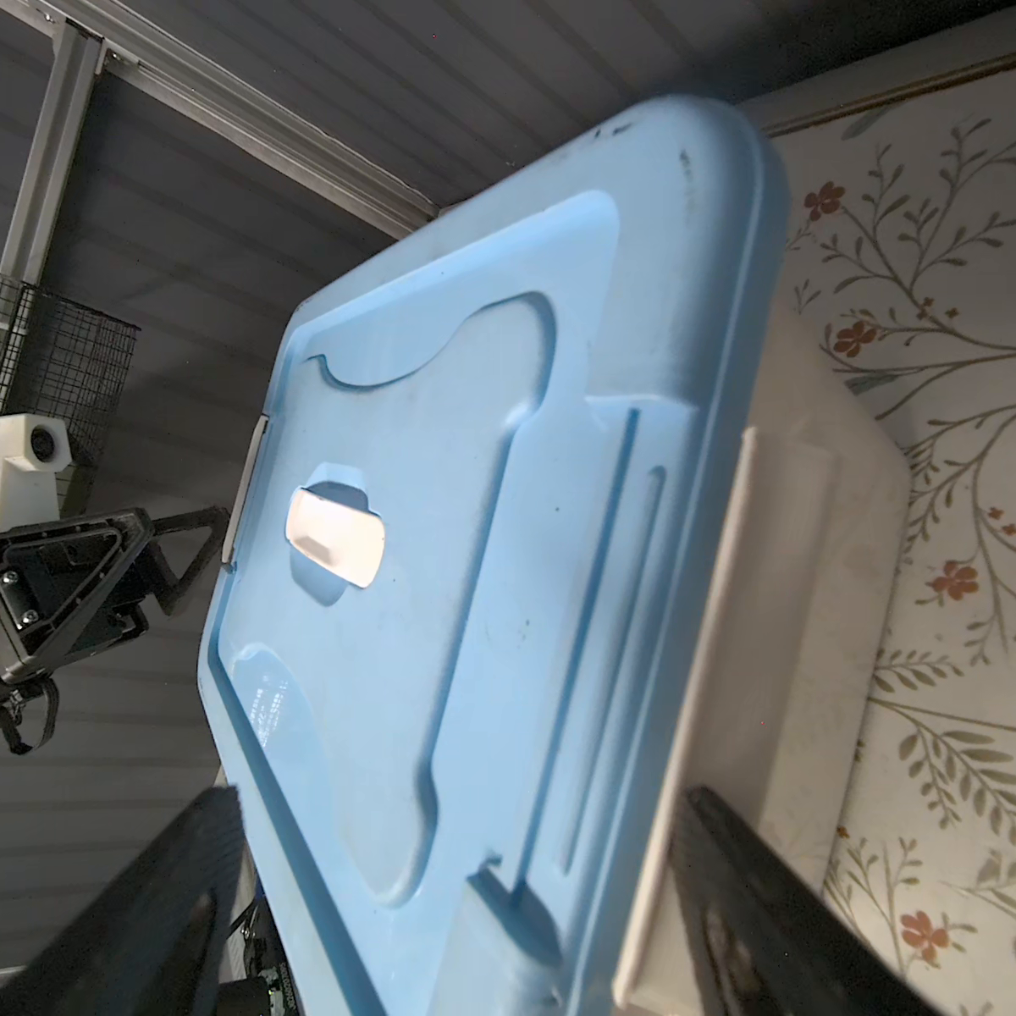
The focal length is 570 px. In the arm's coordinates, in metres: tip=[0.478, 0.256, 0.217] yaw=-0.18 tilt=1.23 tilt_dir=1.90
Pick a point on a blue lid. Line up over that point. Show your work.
Blue lid: at (513, 386)
Spot straight below the gripper: (544, 820)
Error right in the picture ≈ 0.003 m
Error up in the picture ≈ 0.092 m
Picture right, in the arm's axes = (cos(yaw), sin(yaw)) = (cos(-0.18), sin(-0.18)) = (0.984, -0.179)
Picture up, in the arm's axes = (-sin(yaw), cos(yaw)) = (0.179, 0.984)
Move = error right × picture right + error up × picture up = 0.003 × (0.984, -0.179) + 0.092 × (0.179, 0.984) = (0.019, 0.090) m
Goal = tip + move = (0.478, 0.256) + (0.019, 0.090) = (0.497, 0.346) m
Distance to move = √(0.019² + 0.090²) = 0.092 m
Lined up to begin with (within 0.02 m)? 0.092 ≥ 0.02, so no
